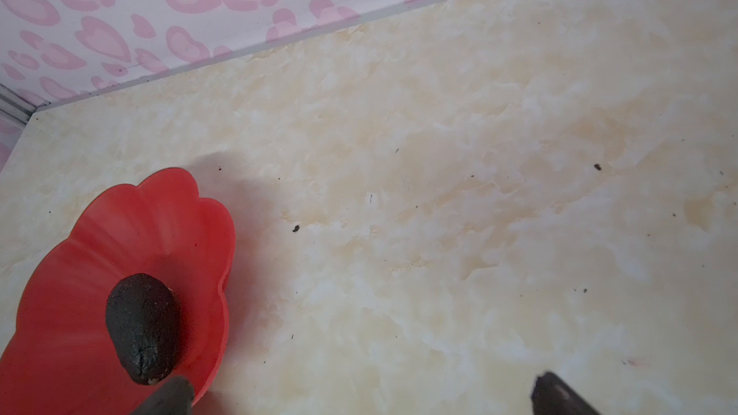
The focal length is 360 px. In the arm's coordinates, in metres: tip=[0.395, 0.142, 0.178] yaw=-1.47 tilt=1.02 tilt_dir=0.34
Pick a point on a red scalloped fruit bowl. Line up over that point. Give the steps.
Red scalloped fruit bowl: at (64, 392)
Where the gripper would land: (451, 400)
Error right in the picture ~ -0.334 m
Error up in the picture ~ 0.011 m
Picture right, in the arm's axes = (cos(yaw), sin(yaw)) = (cos(-1.47), sin(-1.47)) = (0.101, -0.995)
Picture up, in the arm's axes = (-sin(yaw), cos(yaw)) = (0.995, 0.101)
Move = error right * picture right + error up * picture up = -0.334 * (0.101, -0.995) + 0.011 * (0.995, 0.101) = (-0.023, 0.333) m
Goal = tip + move = (0.395, 0.142) + (-0.023, 0.333) = (0.372, 0.475) m
Length of the move = sqrt((-0.023)**2 + 0.333**2) = 0.334 m
Lined up already (within 0.02 m)? 0.334 >= 0.02, so no
